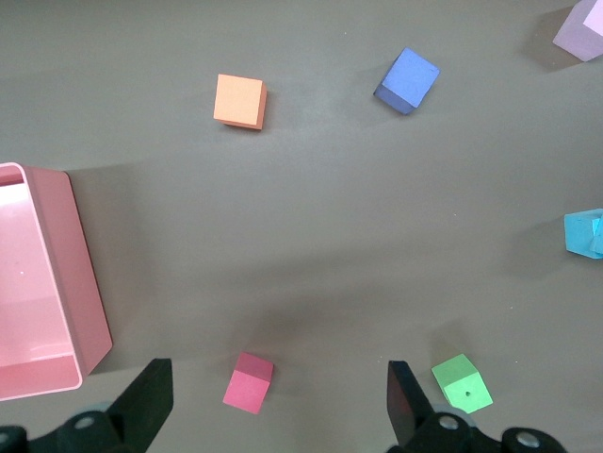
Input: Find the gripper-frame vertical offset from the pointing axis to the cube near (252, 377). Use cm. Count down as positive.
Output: 19.8
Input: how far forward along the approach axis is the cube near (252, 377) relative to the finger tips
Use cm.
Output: 38.2
